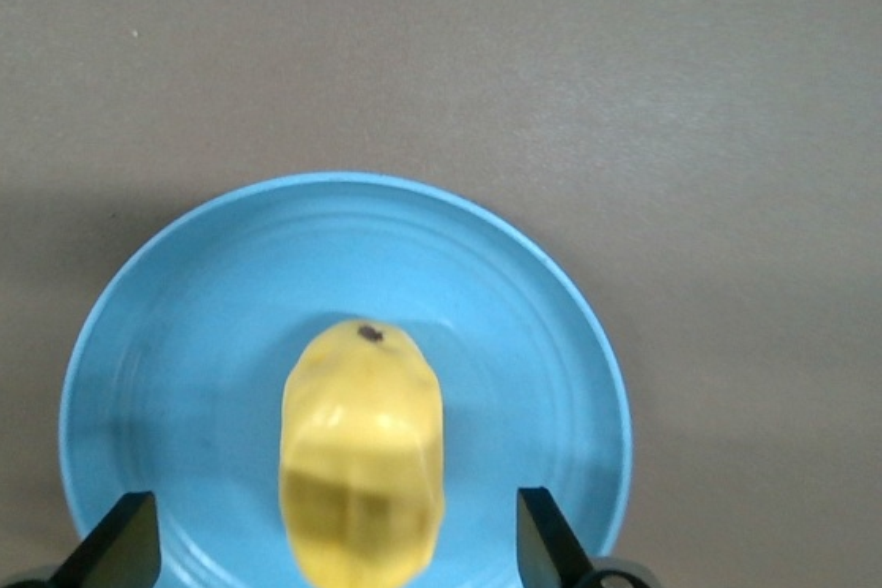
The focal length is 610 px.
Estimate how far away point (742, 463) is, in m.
0.225
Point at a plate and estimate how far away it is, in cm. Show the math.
Position in the image: (195, 335)
Edges: (60, 419), (628, 419)
Size in the image = 628 - 60 = 568 px
Actual size ≈ 19.1 cm
Depth = focal length × actual size / size in the image = 610 × 19.1 / 568 = 20.5 cm
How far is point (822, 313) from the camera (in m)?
0.215
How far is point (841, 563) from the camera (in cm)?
23.0
